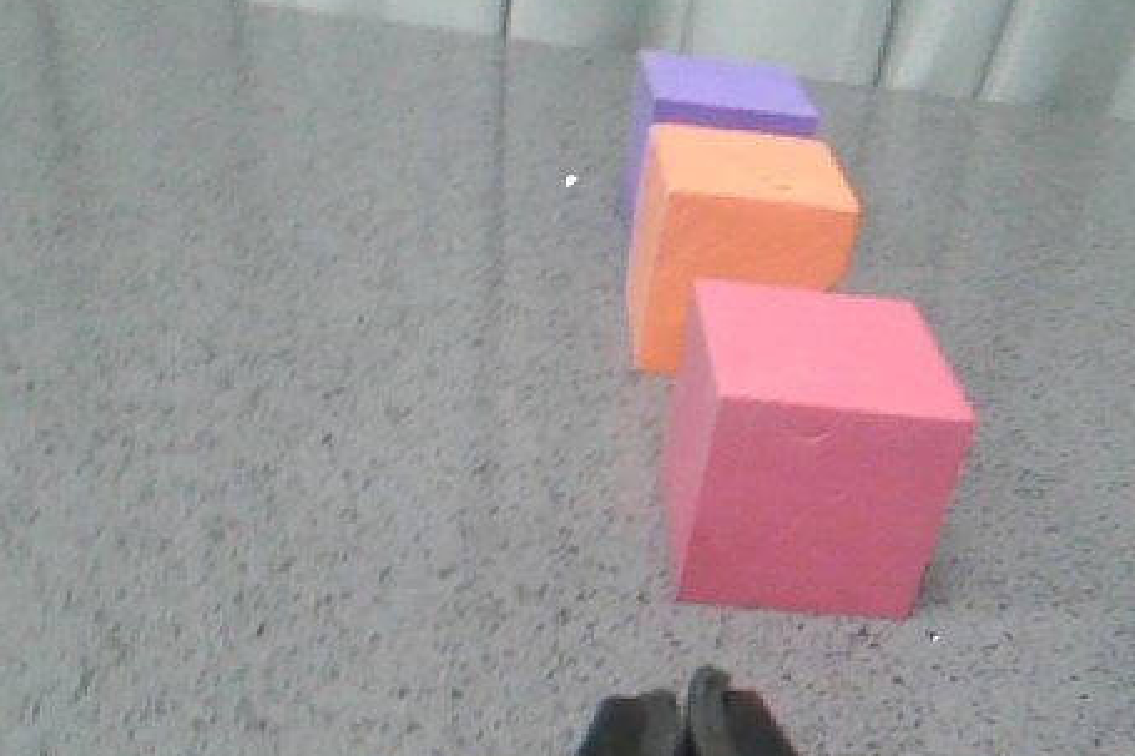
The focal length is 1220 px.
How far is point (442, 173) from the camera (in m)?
0.501
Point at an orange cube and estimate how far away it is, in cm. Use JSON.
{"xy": [734, 203], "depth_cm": 36.0}
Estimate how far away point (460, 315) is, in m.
0.401
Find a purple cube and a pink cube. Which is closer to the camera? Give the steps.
Purple cube: at (702, 91), depth ≈ 44.6 cm
Pink cube: at (821, 420), depth ≈ 26.8 cm
Comparison: 26.8 < 44.6
Closer: pink cube
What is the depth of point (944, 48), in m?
0.706
